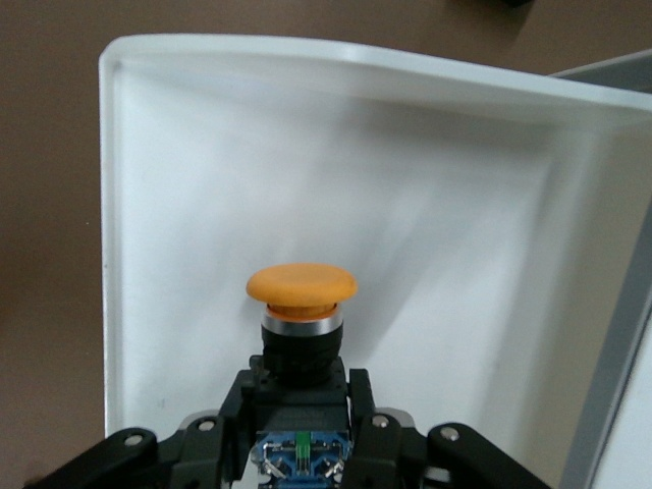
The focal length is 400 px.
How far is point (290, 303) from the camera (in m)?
0.139
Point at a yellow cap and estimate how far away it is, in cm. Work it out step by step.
Pixel: (300, 290)
Endpoints: (248, 291), (356, 291)
Size in the image = 356 − 248 = 108 px
True size ≈ 4.0 cm
Depth = focal length × true size ÷ size in the image = 400 × 4.0 ÷ 108 = 14.8 cm
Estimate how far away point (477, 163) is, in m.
0.169
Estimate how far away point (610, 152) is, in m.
0.154
